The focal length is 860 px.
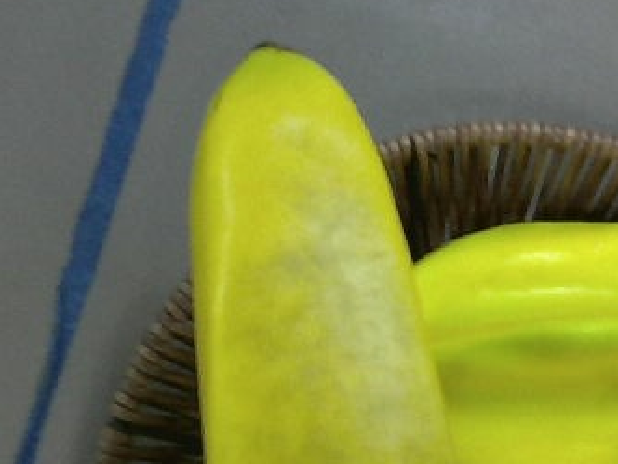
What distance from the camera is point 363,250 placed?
0.467 ft

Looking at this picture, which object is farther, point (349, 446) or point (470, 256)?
point (470, 256)

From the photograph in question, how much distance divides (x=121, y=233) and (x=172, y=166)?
0.03 meters

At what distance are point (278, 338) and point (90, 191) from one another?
0.15 m

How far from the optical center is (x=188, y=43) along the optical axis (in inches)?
10.74

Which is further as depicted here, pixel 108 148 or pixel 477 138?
pixel 108 148

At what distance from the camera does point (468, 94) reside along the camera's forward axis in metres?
0.28

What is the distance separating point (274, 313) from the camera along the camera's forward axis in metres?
0.14

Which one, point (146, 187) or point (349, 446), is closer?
point (349, 446)

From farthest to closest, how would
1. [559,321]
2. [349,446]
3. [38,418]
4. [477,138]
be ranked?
[38,418] → [477,138] → [559,321] → [349,446]

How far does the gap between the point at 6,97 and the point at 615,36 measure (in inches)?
7.73

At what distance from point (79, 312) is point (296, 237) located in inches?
5.63

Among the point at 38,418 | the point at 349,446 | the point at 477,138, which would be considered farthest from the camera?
the point at 38,418

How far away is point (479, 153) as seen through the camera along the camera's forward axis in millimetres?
234

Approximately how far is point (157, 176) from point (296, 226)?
0.14 metres

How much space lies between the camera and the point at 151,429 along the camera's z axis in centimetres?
22.6

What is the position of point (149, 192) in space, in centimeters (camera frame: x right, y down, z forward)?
(-5.0, -1.2, 26.8)

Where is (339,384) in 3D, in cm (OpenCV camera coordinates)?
(0.5, 2.4, 13.3)

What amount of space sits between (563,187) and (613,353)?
0.06 metres

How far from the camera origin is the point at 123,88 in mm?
270

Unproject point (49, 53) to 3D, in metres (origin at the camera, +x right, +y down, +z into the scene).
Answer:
(-0.082, -0.056, 0.269)

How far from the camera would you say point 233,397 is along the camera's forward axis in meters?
0.14

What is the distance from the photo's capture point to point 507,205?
24.4 cm
